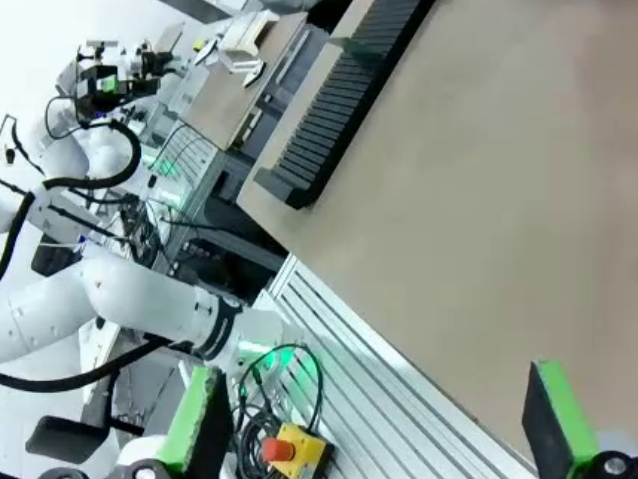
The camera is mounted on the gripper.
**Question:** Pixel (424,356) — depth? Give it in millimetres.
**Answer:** 554 mm

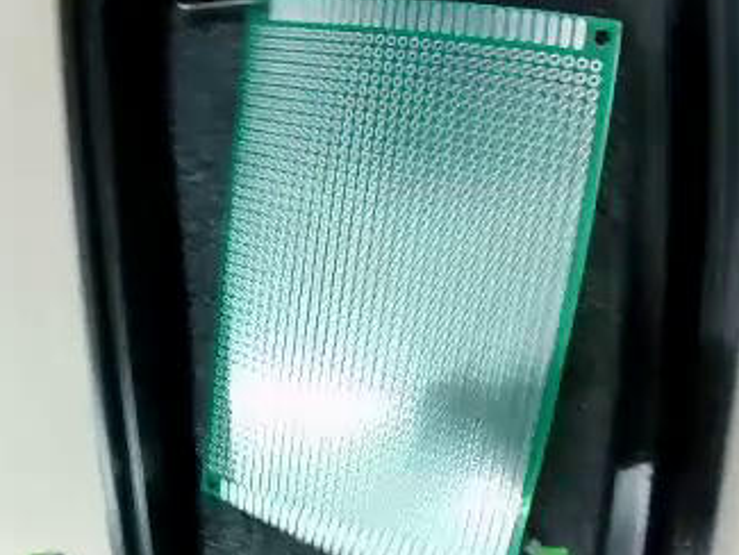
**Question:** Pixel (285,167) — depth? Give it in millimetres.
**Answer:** 176 mm

